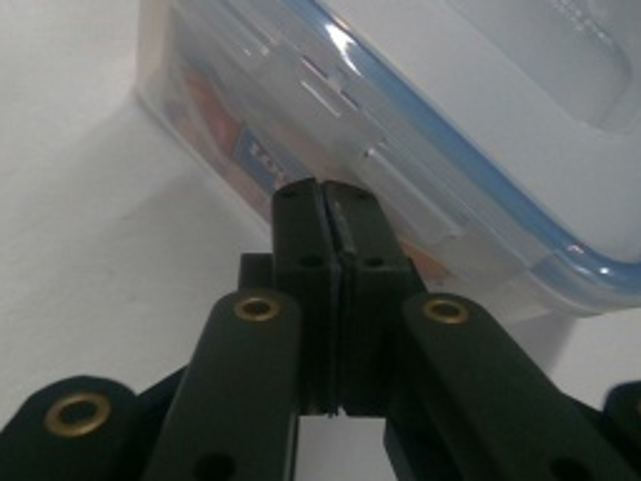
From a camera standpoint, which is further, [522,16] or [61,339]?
[522,16]

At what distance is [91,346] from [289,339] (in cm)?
6.8

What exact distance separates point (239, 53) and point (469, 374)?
0.067m

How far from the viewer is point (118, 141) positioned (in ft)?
0.463

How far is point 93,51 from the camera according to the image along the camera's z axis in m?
0.150

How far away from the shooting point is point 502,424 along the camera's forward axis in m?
0.057

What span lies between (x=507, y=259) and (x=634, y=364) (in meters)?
0.113

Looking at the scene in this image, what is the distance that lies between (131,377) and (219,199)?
0.052m

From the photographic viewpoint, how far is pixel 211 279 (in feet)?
0.441

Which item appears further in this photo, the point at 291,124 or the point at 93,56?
the point at 93,56

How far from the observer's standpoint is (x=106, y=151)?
139mm

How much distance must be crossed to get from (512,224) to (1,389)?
0.337ft

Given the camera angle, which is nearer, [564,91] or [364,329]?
[364,329]

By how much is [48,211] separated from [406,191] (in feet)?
0.282

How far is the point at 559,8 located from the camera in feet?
0.775

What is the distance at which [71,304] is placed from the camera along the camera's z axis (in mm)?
119

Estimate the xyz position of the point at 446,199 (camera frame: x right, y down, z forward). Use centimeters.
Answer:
(2.0, -0.7, 9.0)

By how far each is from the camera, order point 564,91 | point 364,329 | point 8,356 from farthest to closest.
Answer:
1. point 564,91
2. point 8,356
3. point 364,329

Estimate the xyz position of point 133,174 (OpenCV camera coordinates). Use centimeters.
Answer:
(-4.9, -1.7, 13.9)

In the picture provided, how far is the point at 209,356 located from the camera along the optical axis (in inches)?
2.57

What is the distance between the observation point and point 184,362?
0.123 m

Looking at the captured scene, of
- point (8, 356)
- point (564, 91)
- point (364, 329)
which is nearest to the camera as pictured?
point (364, 329)

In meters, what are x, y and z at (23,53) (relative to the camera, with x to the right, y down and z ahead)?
(-0.081, -0.051, 0.142)
